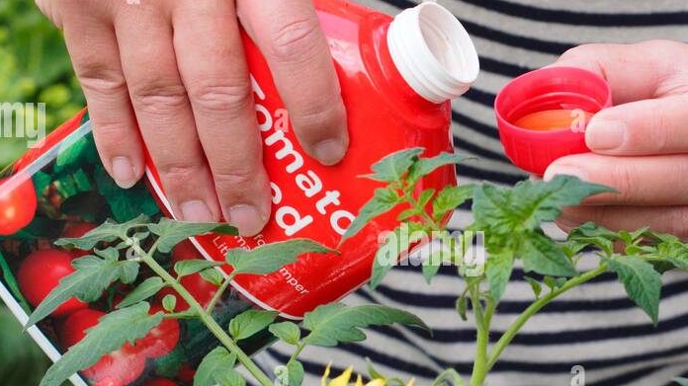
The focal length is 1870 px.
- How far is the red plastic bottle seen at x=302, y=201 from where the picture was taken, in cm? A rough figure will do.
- I'd estimate 64 centimeters.
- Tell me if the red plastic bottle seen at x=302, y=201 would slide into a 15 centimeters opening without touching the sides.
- yes
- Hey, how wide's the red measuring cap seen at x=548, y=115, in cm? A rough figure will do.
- That'd be about 4 centimeters.
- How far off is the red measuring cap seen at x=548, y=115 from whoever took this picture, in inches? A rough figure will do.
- Roughly 26 inches from the viewpoint.
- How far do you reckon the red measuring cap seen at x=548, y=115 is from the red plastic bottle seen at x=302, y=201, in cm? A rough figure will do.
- About 9 centimeters apart.
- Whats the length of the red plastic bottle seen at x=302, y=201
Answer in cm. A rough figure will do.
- 18 centimeters end to end.
